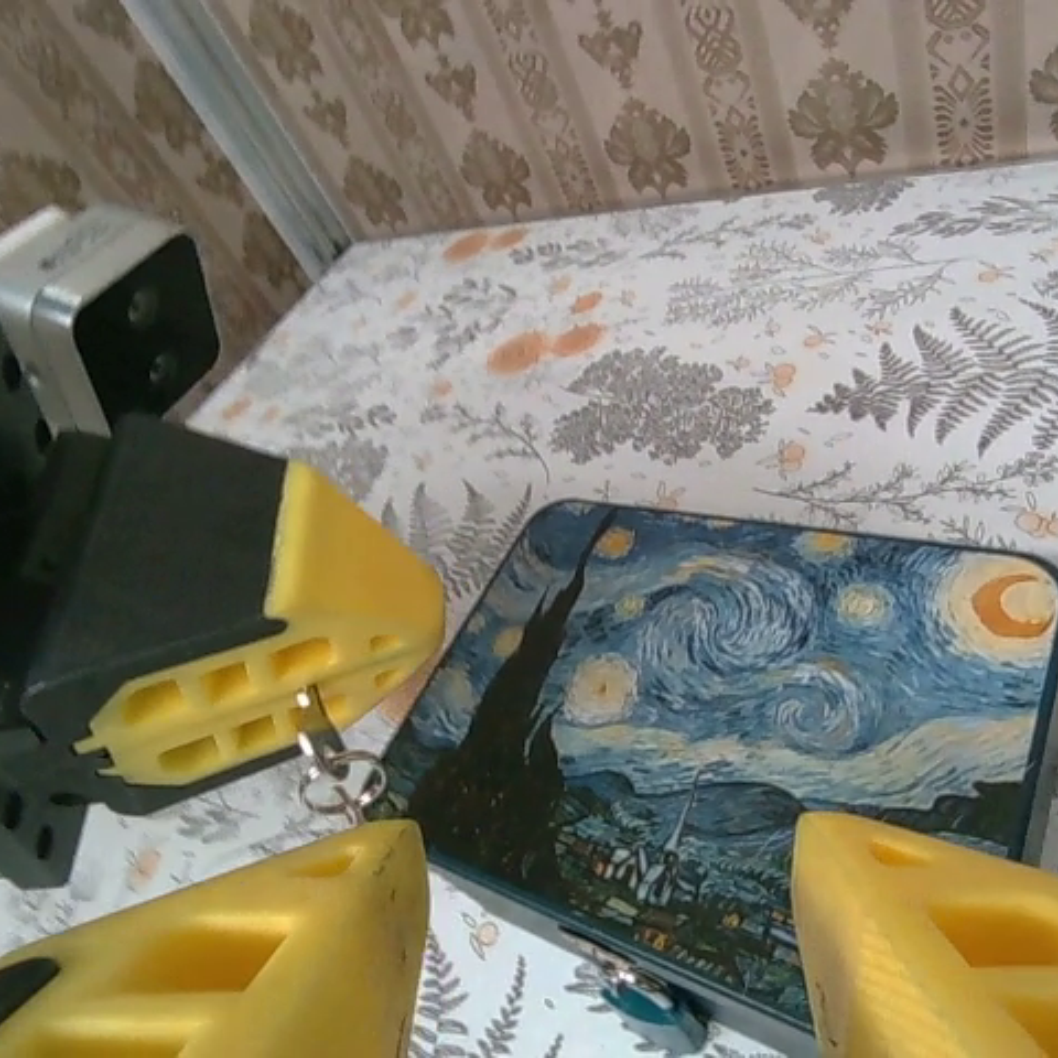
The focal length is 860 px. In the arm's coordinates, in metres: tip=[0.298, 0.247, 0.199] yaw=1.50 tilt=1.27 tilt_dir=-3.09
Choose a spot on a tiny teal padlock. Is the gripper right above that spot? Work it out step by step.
Tiny teal padlock: at (660, 1008)
Going straight down, the gripper lands: below the picture
Error right in the picture: about -0.045 m
Error up in the picture: about 0.032 m
Picture right, in the arm's axes = (cos(yaw), sin(yaw)) = (cos(1.50), sin(1.50)) = (0.071, 0.997)
Picture up, in the arm's axes = (-sin(yaw), cos(yaw)) = (-0.997, 0.071)
Move = error right * picture right + error up * picture up = -0.045 * (0.071, 0.997) + 0.032 * (-0.997, 0.071) = (-0.035, -0.043) m
Target = tip + move = (0.298, 0.247) + (-0.035, -0.043) = (0.263, 0.204) m
Length of the move = sqrt((-0.035)^2 + (-0.043)^2) = 0.055 m
Lined up (within 0.02 m)? 0.055 >= 0.02, so no
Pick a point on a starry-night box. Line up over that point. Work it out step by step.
Starry-night box: at (770, 704)
Going straight down, the gripper lands: below the picture
Error right in the picture: about 0.004 m
Error up in the picture: about 0.086 m
Picture right, in the arm's axes = (cos(yaw), sin(yaw)) = (cos(1.50), sin(1.50)) = (0.071, 0.997)
Picture up, in the arm's axes = (-sin(yaw), cos(yaw)) = (-0.997, 0.071)
Move = error right * picture right + error up * picture up = 0.004 * (0.071, 0.997) + 0.086 * (-0.997, 0.071) = (-0.085, 0.010) m
Target = tip + move = (0.298, 0.247) + (-0.085, 0.010) = (0.213, 0.257) m
Length of the move = sqrt((-0.085)^2 + 0.010^2) = 0.086 m
Lined up before moving (within 0.02 m)? 0.086 >= 0.02, so no
